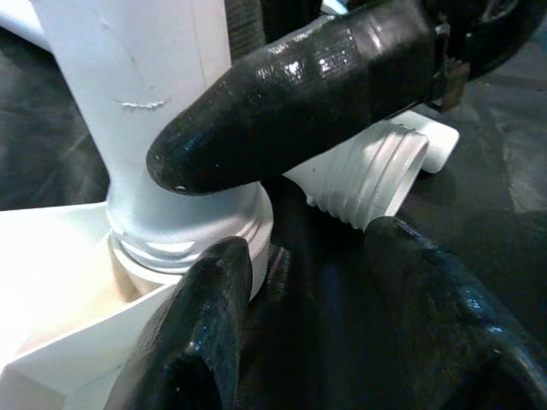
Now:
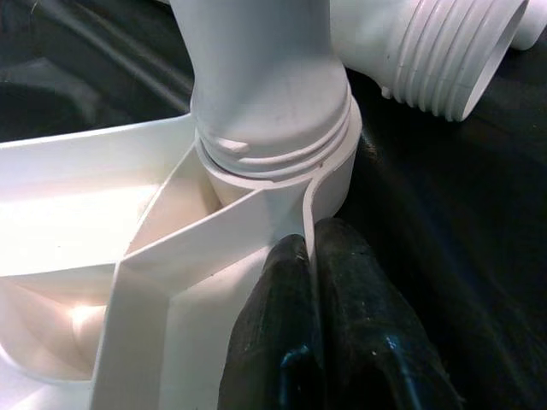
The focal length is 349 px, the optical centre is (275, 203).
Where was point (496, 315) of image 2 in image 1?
out of view
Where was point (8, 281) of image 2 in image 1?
out of view
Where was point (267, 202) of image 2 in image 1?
hidden
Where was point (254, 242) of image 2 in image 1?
hidden
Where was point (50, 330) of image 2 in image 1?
out of view
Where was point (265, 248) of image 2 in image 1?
hidden
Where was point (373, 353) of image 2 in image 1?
on the gripper
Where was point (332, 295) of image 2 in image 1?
on the gripper
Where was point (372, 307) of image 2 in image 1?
on the gripper
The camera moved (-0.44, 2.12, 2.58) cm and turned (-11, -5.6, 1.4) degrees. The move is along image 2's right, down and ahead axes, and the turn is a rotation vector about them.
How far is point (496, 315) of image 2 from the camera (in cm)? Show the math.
Match in image 1: out of view, so can't triangulate
Estimated depth: about 10.8 cm
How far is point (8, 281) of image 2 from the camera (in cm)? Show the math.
Match in image 1: out of view, so can't triangulate
Estimated depth: about 13.0 cm
